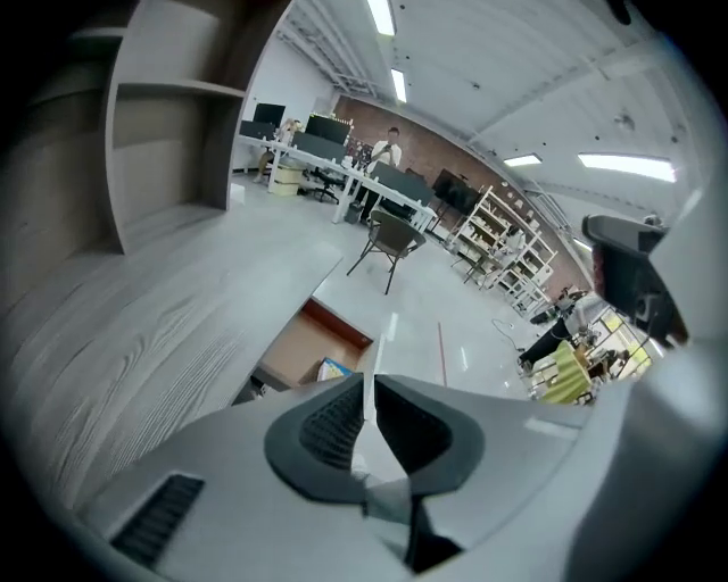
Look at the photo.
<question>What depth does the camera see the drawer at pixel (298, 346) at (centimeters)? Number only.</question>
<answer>34.7</answer>
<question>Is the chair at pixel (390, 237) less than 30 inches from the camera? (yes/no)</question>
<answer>no</answer>
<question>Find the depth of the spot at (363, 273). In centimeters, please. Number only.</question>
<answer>176.3</answer>
